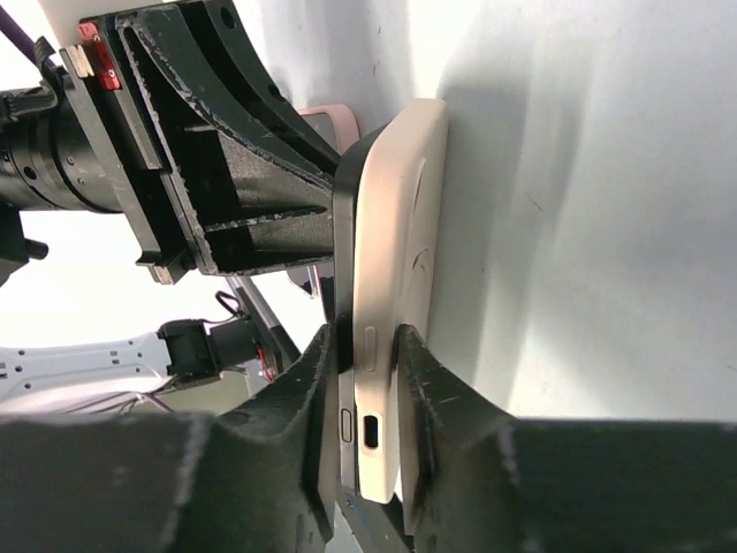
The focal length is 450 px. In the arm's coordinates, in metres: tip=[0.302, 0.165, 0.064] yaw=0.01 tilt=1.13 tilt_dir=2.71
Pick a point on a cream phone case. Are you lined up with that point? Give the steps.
Cream phone case: at (397, 212)
Spot straight below the gripper: (488, 294)
Error right in the image ≈ 0.014 m (as if seen from straight overhead; perspective puts the point's pixel left of the landing spot)
Error up in the image ≈ 0.045 m
Image right, in the arm's axes = (cos(yaw), sin(yaw)) = (cos(0.01), sin(0.01)) = (1.000, 0.010)
Image up, in the arm's axes = (-sin(yaw), cos(yaw)) = (-0.010, 1.000)
Move = error right * image right + error up * image up = 0.014 * (1.000, 0.010) + 0.045 * (-0.010, 1.000) = (0.014, 0.045) m
Target = tip + move = (0.302, 0.165) + (0.014, 0.045) = (0.316, 0.210) m
Length of the move = sqrt(0.014^2 + 0.045^2) = 0.047 m
Lined up (within 0.02 m)? 0.047 >= 0.02, so no
